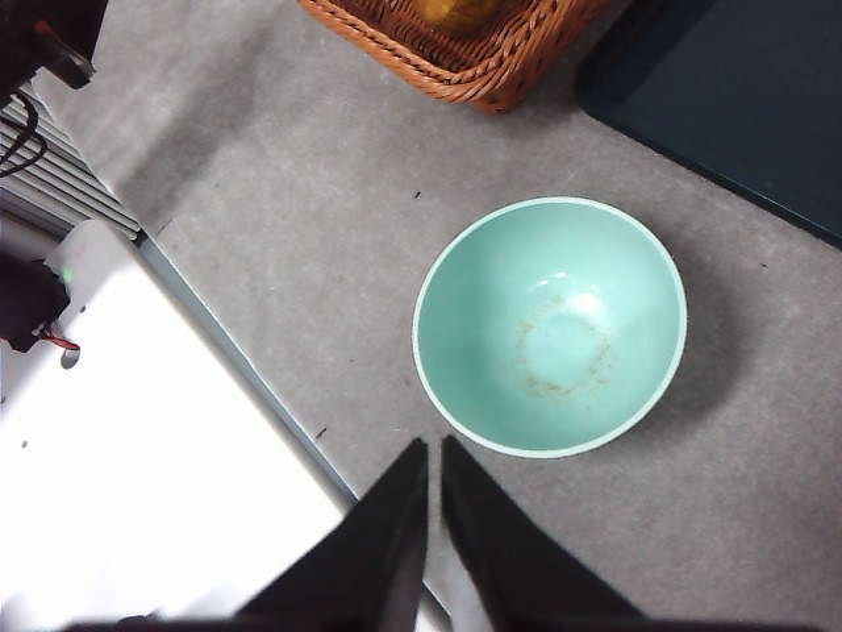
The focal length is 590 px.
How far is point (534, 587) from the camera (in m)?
0.070
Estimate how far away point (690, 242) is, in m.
0.304
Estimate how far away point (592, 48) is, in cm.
36.0
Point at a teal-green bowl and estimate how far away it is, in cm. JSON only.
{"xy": [550, 321], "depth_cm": 31.2}
